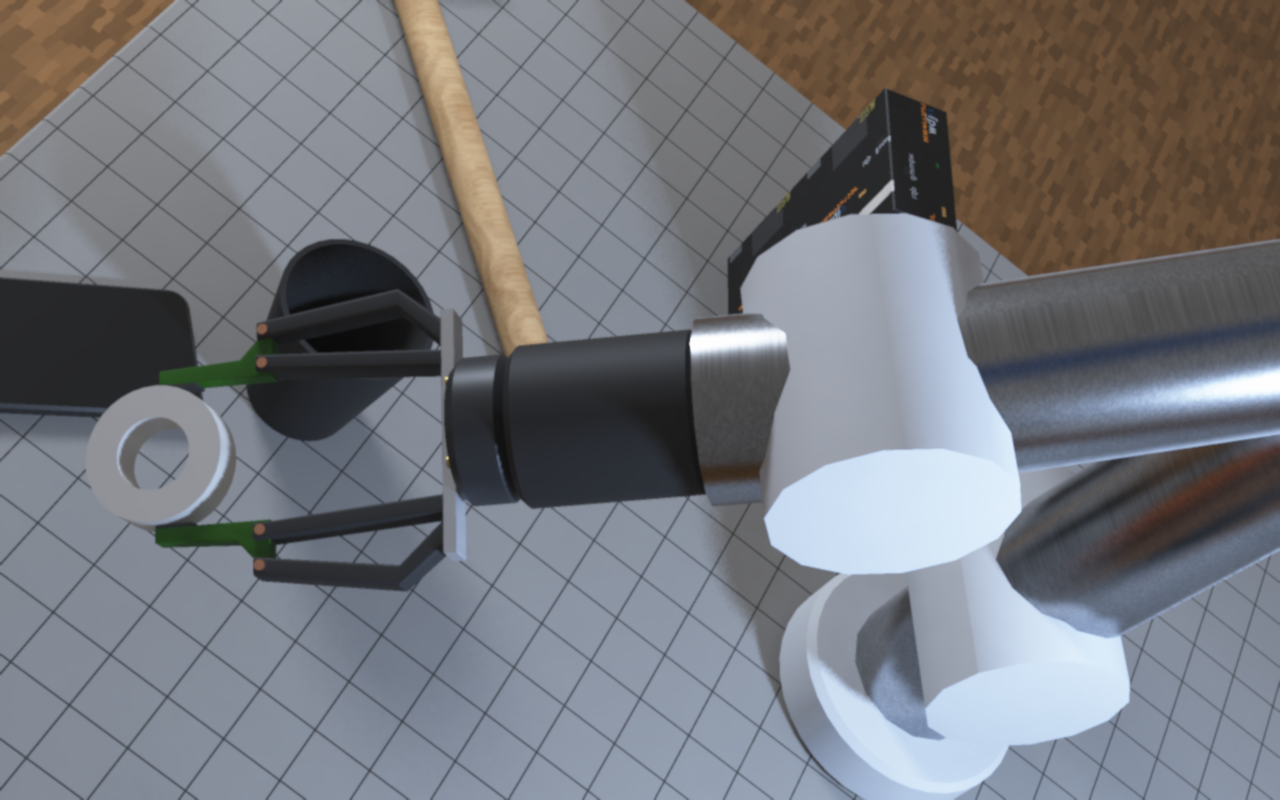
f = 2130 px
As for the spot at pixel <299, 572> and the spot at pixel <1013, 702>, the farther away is the spot at pixel <1013, 702>.
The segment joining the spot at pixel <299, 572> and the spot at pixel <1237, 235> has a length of 221.6 cm.
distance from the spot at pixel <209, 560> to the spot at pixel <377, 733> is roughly 11.4 cm
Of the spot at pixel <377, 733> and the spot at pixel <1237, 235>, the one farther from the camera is the spot at pixel <1237, 235>.
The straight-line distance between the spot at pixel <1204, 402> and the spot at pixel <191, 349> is 49.4 cm.
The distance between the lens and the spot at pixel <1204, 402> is 82.6 cm.
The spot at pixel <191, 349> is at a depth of 104.8 cm.
